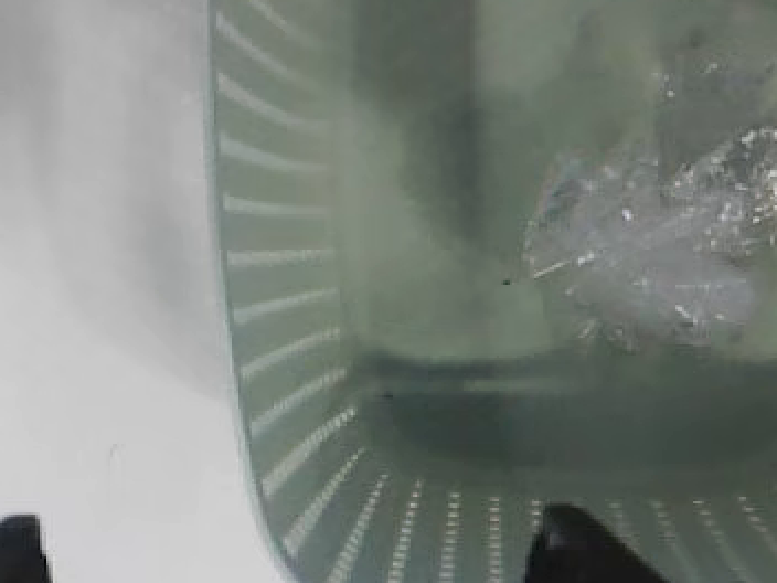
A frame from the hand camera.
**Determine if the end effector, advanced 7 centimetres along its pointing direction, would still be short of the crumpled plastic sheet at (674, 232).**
Yes

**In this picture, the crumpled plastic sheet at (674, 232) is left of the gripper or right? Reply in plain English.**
The lateral correction needed for the crumpled plastic sheet at (674, 232) is to the right.

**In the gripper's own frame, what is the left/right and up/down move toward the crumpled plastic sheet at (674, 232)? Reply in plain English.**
To line the gripper up with the crumpled plastic sheet at (674, 232) in its own frame, it should move 10.2 centimetres right and 2.2 centimetres down.

